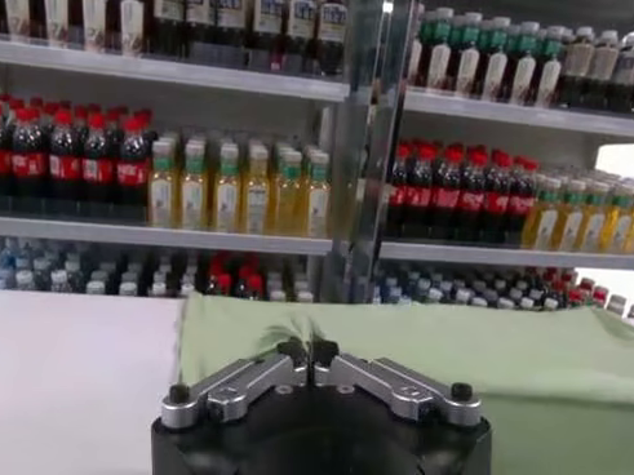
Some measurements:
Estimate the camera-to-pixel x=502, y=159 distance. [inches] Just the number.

44.5

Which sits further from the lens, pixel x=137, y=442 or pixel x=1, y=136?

pixel x=1, y=136

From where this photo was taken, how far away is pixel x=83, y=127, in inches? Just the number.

34.9

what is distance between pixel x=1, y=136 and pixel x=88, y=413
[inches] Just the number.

32.2

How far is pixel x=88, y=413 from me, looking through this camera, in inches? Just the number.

11.1

